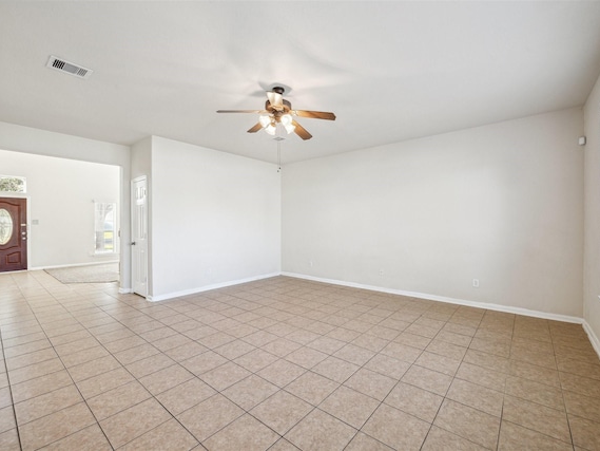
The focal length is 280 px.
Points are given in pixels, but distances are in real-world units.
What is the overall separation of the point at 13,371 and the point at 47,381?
1.63ft

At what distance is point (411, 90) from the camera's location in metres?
3.09

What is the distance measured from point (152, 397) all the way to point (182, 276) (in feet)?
10.6

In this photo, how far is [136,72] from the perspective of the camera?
8.94ft

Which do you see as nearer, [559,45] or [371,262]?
[559,45]

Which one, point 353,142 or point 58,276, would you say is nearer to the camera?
point 353,142

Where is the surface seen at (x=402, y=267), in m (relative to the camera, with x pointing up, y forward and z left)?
(-0.78, 5.07, -1.90)

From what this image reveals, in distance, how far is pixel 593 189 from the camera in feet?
10.1

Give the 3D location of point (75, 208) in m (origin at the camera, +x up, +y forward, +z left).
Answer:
(0.53, 8.64, 6.97)

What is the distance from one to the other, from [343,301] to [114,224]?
8.68 meters

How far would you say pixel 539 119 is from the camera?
12.4 feet

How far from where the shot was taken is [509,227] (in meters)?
3.99

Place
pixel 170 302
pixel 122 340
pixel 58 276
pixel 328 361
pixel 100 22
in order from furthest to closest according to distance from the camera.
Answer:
1. pixel 58 276
2. pixel 170 302
3. pixel 122 340
4. pixel 328 361
5. pixel 100 22

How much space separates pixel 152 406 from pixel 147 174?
395 centimetres

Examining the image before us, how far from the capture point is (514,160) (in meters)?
3.95

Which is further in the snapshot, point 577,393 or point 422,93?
point 422,93

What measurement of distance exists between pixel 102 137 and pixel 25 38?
2.88m

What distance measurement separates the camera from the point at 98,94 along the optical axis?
10.5 ft

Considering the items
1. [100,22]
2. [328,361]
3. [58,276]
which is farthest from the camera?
[58,276]

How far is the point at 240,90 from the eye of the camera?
304cm

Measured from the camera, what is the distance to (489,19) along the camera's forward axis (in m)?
2.02

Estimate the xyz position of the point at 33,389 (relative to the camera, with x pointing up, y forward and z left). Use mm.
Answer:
(-1337, 2278, 2180)

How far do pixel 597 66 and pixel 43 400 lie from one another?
221 inches
